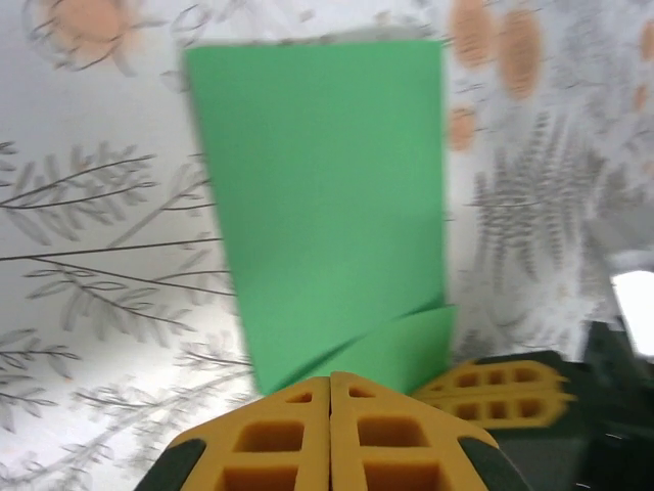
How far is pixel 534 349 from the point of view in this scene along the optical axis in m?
0.26

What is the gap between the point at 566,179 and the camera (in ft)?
0.80

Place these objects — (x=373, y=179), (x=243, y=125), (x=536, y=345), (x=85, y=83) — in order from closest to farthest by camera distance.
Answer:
(x=85, y=83), (x=243, y=125), (x=373, y=179), (x=536, y=345)

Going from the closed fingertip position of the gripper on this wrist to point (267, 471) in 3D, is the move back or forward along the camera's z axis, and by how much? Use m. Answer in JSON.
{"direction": "back", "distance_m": 0.035}

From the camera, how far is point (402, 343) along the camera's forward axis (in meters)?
0.17

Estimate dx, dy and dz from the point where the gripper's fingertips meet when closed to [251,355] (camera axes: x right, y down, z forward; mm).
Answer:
(-25, 0, 35)

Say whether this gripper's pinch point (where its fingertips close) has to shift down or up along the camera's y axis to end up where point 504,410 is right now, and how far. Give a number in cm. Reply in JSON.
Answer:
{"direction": "down", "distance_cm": 3.0}

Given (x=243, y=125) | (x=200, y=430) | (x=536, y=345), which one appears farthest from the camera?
(x=536, y=345)

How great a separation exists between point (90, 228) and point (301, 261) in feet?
0.21

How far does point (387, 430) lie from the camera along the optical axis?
72mm

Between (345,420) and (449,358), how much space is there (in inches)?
5.57

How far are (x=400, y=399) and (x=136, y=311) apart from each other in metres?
0.07

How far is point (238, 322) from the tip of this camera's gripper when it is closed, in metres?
0.04

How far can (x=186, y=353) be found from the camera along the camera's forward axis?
11.5 centimetres

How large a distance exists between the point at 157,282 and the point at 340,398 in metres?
0.06

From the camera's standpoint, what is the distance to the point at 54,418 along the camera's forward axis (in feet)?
0.32

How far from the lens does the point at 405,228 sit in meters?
0.16

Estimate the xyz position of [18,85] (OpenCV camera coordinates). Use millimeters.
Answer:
(-63, -33, 82)

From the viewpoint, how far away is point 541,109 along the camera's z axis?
21.2cm

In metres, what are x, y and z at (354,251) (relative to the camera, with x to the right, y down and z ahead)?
(0.012, 0.002, 0.148)

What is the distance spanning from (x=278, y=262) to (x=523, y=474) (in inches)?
4.53

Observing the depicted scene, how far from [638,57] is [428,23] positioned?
0.23m

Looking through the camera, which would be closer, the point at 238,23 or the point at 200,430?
the point at 200,430

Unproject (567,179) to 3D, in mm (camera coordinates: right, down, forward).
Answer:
(151, -41, 245)

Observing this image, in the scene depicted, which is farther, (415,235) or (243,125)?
(415,235)

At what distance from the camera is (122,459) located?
0.11m

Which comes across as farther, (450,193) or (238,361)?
(450,193)
